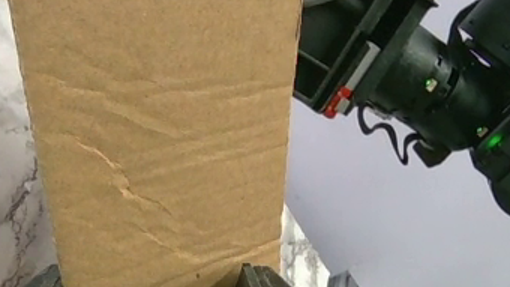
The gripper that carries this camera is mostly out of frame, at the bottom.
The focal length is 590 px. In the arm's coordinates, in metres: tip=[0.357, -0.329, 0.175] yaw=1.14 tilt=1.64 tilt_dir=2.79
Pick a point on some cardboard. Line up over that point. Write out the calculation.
Cardboard: at (156, 5)
Going straight down, the gripper lands at: (159, 278)
Offset right in the picture ≈ -0.050 m
Offset up in the picture ≈ 0.015 m
Picture right, in the arm's axes = (cos(yaw), sin(yaw)) = (cos(1.14), sin(1.14)) = (0.418, 0.909)
Picture up, in the arm's axes = (-sin(yaw), cos(yaw)) = (-0.909, 0.418)
Move = offset right × picture right + offset up × picture up = -0.050 × (0.418, 0.909) + 0.015 × (-0.909, 0.418) = (-0.035, -0.039) m
Target = tip + move = (0.357, -0.329) + (-0.035, -0.039) = (0.322, -0.368) m
Distance to move = √((-0.035)² + (-0.039)²) = 0.052 m
Lined up before the move (within 0.02 m)? 0.052 ≥ 0.02, so no
